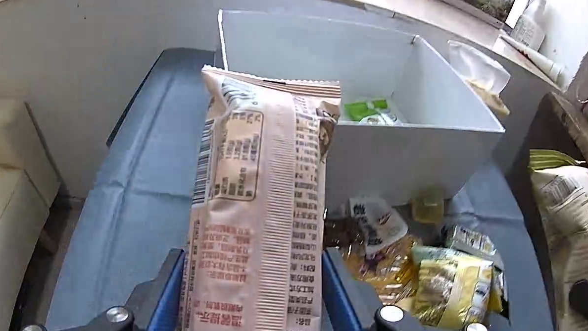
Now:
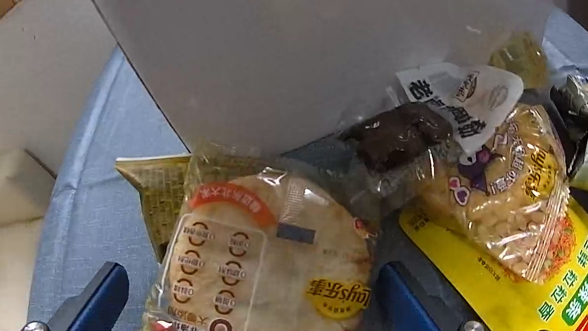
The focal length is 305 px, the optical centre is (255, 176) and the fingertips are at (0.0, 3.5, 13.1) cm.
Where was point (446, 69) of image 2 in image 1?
[378, 201]
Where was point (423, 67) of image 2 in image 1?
[366, 197]
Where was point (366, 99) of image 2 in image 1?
[329, 207]
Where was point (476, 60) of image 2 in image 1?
[399, 199]
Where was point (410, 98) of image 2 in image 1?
[351, 214]
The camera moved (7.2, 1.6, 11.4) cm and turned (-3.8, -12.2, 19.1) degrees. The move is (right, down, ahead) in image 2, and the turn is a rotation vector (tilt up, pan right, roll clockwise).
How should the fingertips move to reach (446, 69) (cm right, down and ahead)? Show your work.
Match in image 1: (378, 201)
Lens distortion: too large to triangulate
Estimated depth ≈ 13.7 cm
Right of the camera ≈ 10.6 cm
Down from the camera ≈ -5.9 cm
From the fingertips = (right, down, depth) - fingertips = (10.6, -5.9, 13.7) - (0.0, 3.5, 13.1) = (10.6, -9.4, 0.6) cm
Between the fingers? no
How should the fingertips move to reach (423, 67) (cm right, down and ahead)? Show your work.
Match in image 1: (366, 197)
Lens distortion: too large to triangulate
Estimated depth ≈ 13.7 cm
Right of the camera ≈ 9.0 cm
Down from the camera ≈ -5.8 cm
From the fingertips = (right, down, depth) - fingertips = (9.0, -5.8, 13.7) - (0.0, 3.5, 13.1) = (9.0, -9.3, 0.6) cm
Between the fingers? no
